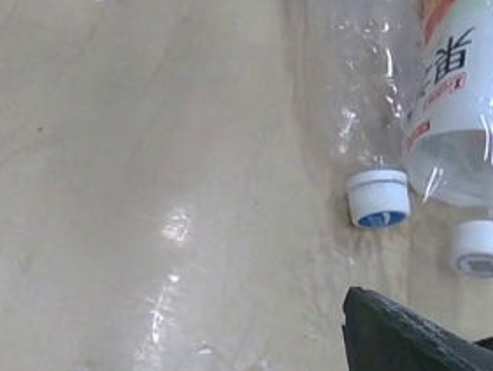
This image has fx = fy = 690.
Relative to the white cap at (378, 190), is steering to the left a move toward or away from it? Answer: away from
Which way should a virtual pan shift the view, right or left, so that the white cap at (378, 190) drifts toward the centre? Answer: right
